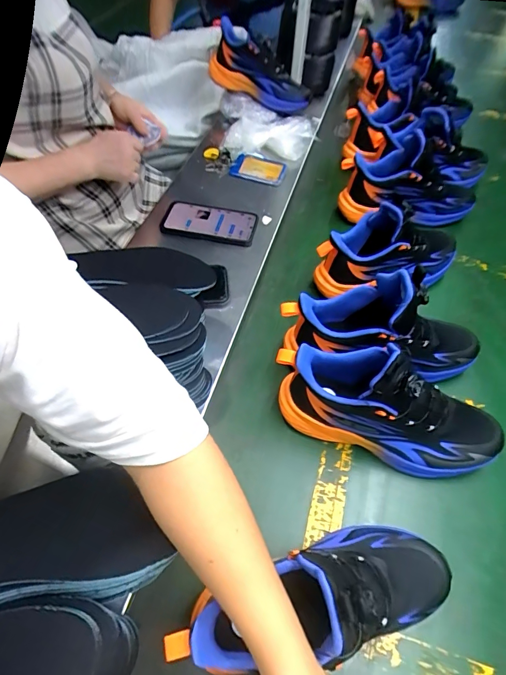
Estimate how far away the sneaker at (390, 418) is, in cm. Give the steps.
Opposite edges: (276, 361), (503, 448)
True size across the view ≈ 28.4 cm
Size in pixels = √((503 − 276)² + (448 − 361)²) = 243 px
Focal length ≈ 390 px
Distance = focal length × true size / size in pixels = 390 × 28.4 / 243 = 45.6 cm
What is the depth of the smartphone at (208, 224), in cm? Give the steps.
Opposite edges: (163, 217), (254, 232)
True size across the view ≈ 16.5 cm
Size in pixels = √((254 − 163)² + (232 − 217)²) = 92 px
Distance = focal length × true size / size in pixels = 390 × 16.5 / 92 = 69.9 cm
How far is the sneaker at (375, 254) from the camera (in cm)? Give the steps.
Opposite edges: (317, 252), (454, 238)
True size across the view ≈ 22.3 cm
Size in pixels = √((454 − 317)² + (252 − 238)²) = 138 px
Distance = focal length × true size / size in pixels = 390 × 22.3 / 138 = 63.0 cm
